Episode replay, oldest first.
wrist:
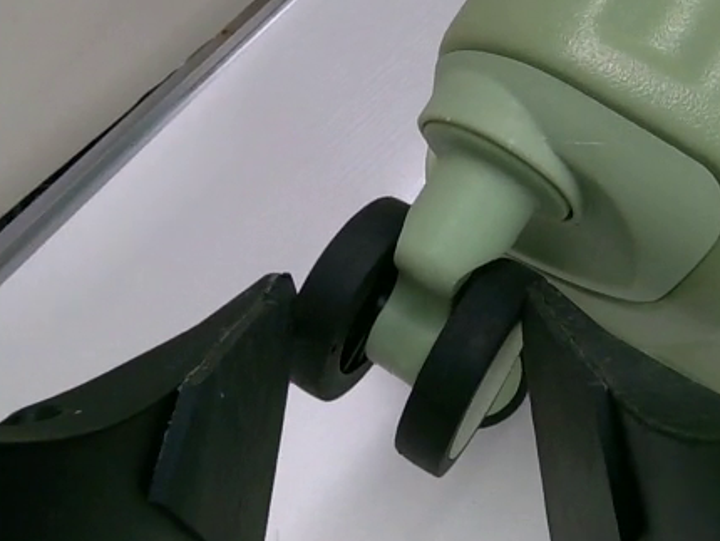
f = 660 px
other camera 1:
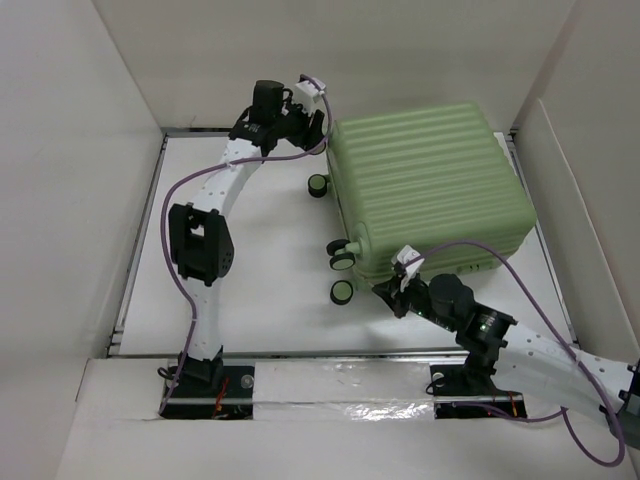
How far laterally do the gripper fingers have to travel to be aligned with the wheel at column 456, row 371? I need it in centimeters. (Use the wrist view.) 1.0 right
